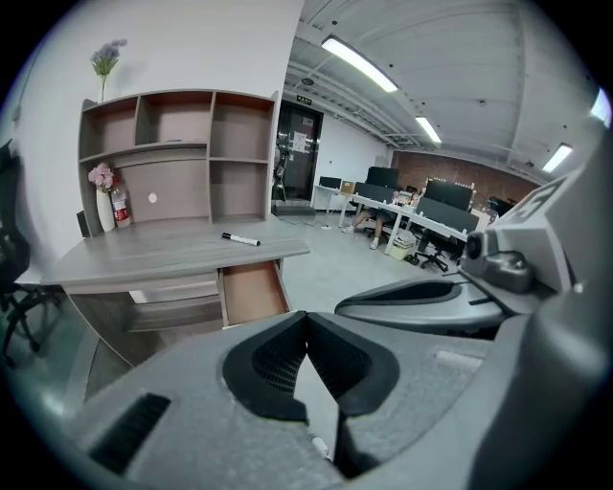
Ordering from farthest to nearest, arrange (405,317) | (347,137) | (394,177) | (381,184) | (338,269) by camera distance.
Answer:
(347,137) > (381,184) > (394,177) > (338,269) > (405,317)

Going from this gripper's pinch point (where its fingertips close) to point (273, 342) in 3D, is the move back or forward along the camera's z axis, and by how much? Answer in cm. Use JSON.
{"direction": "back", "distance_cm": 4.4}

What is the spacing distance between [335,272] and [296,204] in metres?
2.441

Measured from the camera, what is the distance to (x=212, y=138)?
462mm

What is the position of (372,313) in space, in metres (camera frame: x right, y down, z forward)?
(0.041, 0.045, 0.081)

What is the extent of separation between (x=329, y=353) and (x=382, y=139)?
5.900 m

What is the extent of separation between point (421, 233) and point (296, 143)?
3438mm

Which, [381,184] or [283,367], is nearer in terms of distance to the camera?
[283,367]

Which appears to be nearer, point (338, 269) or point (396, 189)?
point (338, 269)

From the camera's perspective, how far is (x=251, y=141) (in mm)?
592

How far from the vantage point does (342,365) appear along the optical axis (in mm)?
63

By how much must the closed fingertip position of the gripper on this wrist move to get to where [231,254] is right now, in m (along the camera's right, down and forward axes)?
(-0.223, -0.020, 0.276)

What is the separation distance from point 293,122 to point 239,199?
3464mm

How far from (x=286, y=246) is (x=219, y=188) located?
0.477 m

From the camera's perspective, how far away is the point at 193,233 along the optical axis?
1.524 feet

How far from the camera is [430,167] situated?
3493 millimetres

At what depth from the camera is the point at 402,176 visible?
438.1 cm

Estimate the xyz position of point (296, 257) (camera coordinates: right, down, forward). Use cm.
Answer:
(-12.2, 18.6, 174.4)

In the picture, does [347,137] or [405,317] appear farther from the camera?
[347,137]

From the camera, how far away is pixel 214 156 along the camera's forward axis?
542 mm

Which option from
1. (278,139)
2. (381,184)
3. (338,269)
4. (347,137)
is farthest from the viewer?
(347,137)

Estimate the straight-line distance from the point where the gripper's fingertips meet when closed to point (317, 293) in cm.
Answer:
123.1

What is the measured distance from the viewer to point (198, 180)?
555 mm

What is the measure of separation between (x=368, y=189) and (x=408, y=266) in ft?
4.700

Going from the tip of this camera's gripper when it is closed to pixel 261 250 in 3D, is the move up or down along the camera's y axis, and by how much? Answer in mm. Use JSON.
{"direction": "up", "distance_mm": 30}

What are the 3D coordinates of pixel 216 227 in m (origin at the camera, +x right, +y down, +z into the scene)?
(-0.367, -0.063, 0.537)

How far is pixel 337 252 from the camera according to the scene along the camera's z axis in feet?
6.672
